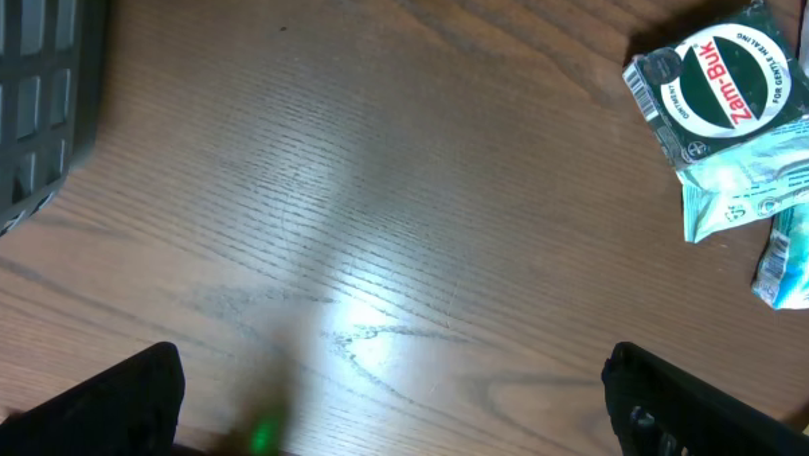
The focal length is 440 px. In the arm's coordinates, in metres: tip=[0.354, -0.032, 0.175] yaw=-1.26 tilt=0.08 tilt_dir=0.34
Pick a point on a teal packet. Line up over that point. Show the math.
Teal packet: pixel (784, 285)
Where the gripper would land: (388, 160)
Error right in the image ≈ 0.243 m
Error up in the image ≈ -0.068 m
Image right, in the arm's axes = (cos(yaw), sin(yaw)) = (cos(-1.26), sin(-1.26)) = (0.306, -0.952)
Image up, in the arm's axes = (-sin(yaw), cos(yaw)) = (0.952, 0.306)
Move = error right × image right + error up × image up = 0.243 × (0.306, -0.952) + (-0.068) × (0.952, 0.306) = (0.010, -0.252) m
Target = tip + move = (0.354, -0.032) + (0.010, -0.252) = (0.364, -0.284) m
Length of the move = √(0.010² + (-0.252)²) = 0.252 m
Already lined up (within 0.02 m)? 0.252 ≥ 0.02, so no
